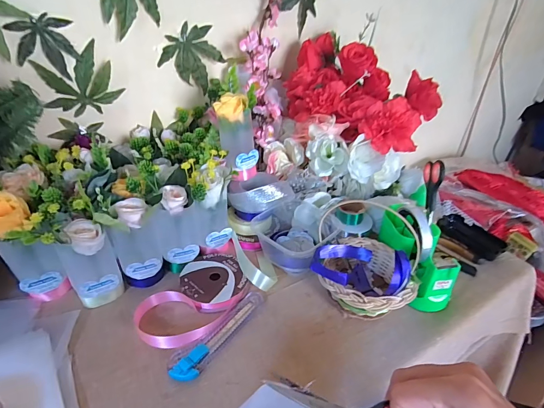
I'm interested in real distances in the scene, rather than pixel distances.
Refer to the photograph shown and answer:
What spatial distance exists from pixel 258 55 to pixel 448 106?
2.749 feet

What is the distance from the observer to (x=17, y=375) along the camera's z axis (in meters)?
0.374

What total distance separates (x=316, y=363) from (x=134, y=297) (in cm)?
26.4

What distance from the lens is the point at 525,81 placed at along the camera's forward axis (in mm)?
1393

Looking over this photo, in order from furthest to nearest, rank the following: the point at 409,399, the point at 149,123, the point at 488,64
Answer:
the point at 488,64
the point at 149,123
the point at 409,399

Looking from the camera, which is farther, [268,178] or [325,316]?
[268,178]

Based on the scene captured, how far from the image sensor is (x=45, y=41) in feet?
1.549

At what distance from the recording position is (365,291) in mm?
455

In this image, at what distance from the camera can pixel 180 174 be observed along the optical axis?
0.481 metres

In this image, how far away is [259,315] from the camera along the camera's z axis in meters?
0.444

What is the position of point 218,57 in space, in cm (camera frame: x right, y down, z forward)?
(-9.1, -25.3, 57.9)

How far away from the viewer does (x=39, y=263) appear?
0.454 metres

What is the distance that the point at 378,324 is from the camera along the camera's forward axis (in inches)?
16.82

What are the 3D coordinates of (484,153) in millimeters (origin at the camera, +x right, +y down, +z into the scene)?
(783, -186, 1176)

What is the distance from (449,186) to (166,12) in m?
0.849

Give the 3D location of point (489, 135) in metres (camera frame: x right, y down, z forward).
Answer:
(0.780, -0.247, 1.144)

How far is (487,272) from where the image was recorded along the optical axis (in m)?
0.498

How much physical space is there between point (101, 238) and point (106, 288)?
7.6cm

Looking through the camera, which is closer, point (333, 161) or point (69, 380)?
point (69, 380)

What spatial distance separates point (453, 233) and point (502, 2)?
0.814 metres

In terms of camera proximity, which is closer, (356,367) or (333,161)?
(356,367)

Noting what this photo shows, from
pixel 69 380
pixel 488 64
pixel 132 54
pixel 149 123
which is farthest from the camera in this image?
pixel 488 64

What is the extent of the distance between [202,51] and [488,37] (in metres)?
0.935
